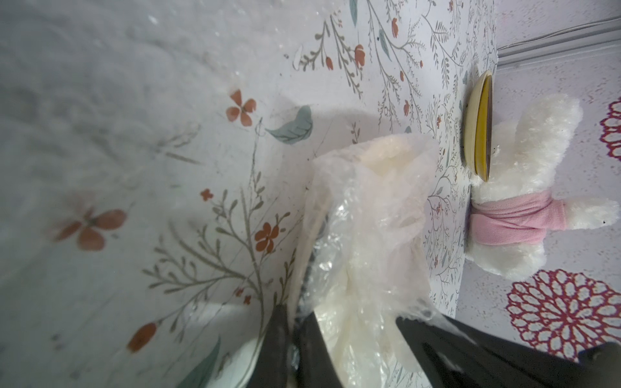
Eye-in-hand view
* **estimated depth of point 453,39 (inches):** 9.9
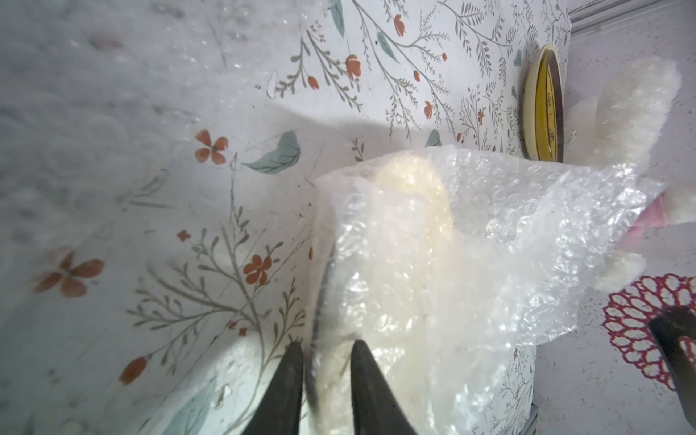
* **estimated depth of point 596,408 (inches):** 17.7
